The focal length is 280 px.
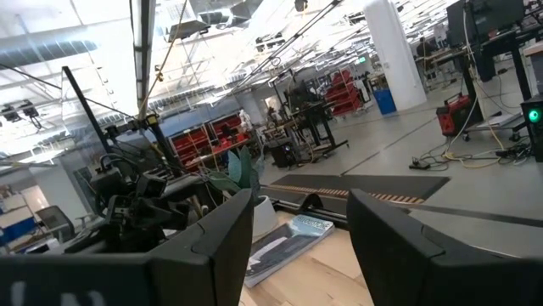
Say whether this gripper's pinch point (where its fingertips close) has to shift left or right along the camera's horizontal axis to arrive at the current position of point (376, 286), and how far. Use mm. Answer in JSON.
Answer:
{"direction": "right", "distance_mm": 20}

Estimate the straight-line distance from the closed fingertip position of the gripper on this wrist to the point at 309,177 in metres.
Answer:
4.366

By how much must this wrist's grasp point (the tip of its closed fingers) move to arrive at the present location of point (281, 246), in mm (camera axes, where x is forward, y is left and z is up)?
(480, -5, -177)

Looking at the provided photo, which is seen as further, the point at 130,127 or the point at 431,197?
the point at 431,197

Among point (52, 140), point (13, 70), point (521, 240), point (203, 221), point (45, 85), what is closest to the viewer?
point (203, 221)

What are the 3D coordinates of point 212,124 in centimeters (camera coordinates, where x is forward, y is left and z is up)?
(519.5, 115.7, 57.5)

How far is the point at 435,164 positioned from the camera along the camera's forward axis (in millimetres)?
3108

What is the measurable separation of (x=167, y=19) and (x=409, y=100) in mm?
4103

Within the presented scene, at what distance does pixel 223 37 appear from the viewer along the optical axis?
516.9 cm

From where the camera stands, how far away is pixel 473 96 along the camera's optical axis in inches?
125.36

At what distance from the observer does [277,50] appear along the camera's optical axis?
538.2 centimetres

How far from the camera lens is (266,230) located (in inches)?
28.96

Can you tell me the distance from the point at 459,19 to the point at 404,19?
2481 mm

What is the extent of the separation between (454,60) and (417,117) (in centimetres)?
198.0

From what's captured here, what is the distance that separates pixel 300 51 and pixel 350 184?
3.139 metres

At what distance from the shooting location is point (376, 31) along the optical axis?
492.2 centimetres

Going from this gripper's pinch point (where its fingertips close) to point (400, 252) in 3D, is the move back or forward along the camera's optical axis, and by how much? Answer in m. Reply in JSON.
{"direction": "back", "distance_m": 0.042}

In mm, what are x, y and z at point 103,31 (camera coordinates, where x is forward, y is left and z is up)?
(3465, 2157, 1571)

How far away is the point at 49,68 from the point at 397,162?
16.068 feet

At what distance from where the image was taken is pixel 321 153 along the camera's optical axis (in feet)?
16.949

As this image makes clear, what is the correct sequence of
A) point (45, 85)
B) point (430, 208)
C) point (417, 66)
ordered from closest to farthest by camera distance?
1. point (430, 208)
2. point (45, 85)
3. point (417, 66)

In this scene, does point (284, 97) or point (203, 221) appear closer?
point (203, 221)

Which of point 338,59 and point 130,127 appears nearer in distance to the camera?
point 130,127

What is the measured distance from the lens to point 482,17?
2625 mm

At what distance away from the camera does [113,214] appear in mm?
540

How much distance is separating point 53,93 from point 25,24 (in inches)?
61.28

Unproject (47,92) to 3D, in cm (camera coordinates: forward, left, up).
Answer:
(430.3, 356.3, 99.0)
